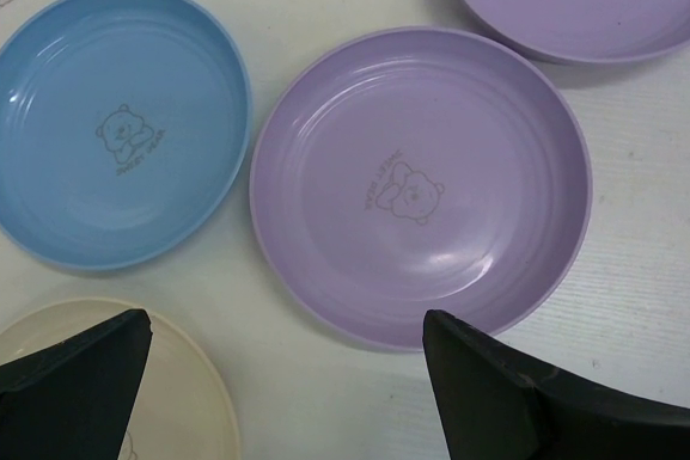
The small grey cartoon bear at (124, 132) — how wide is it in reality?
3.3 centimeters
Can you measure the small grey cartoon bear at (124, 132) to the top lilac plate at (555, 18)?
29.8 centimeters
